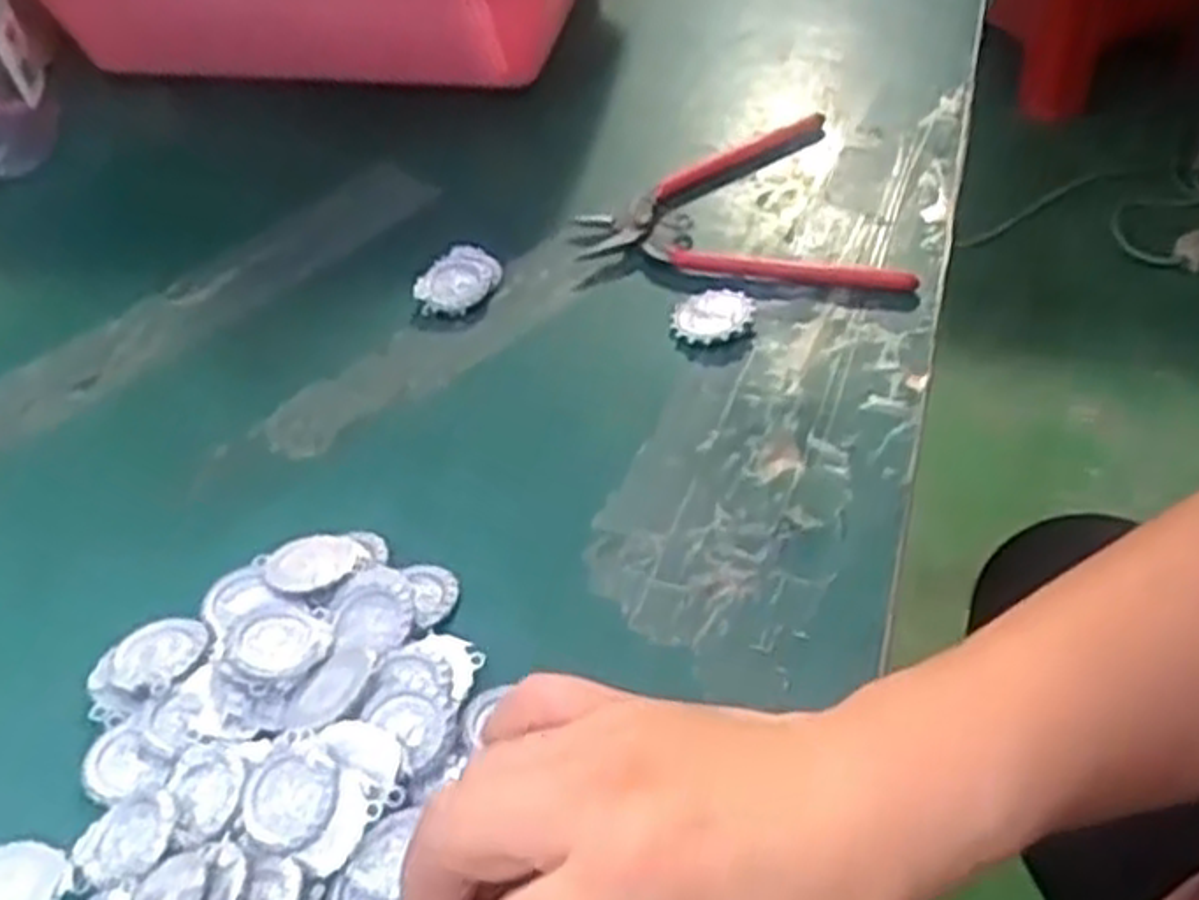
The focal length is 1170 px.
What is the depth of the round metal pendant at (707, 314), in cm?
47.7
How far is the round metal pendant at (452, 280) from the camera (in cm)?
49.6
